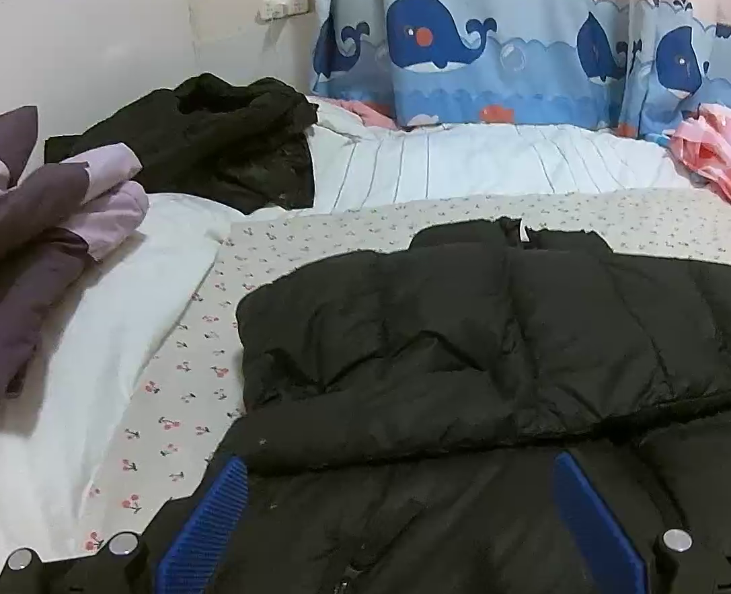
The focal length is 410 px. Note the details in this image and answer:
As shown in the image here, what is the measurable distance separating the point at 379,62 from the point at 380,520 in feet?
3.640

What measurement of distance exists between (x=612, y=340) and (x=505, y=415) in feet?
0.332

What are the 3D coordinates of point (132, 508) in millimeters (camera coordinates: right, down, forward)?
(-164, 138, 222)

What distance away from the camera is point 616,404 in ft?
0.660

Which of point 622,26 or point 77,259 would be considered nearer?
point 77,259

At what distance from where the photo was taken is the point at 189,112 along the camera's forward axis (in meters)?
0.704

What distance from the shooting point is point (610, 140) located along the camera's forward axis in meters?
0.828

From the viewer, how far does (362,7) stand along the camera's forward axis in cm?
91.0

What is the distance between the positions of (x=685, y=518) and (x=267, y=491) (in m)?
0.226

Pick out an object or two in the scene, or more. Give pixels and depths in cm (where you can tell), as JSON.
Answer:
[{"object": "black jacket", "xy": [520, 354], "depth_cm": 23.9}, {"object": "bed", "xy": [28, 468]}]

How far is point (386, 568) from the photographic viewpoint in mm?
157

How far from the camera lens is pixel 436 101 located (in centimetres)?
100.1

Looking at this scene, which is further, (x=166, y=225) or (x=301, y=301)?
(x=166, y=225)

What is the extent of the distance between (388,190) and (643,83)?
0.806m

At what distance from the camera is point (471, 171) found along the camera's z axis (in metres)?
0.775

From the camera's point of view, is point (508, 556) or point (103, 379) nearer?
point (508, 556)

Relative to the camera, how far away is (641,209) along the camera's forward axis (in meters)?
0.607

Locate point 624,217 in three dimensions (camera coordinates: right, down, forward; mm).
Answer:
(430, -147, 589)
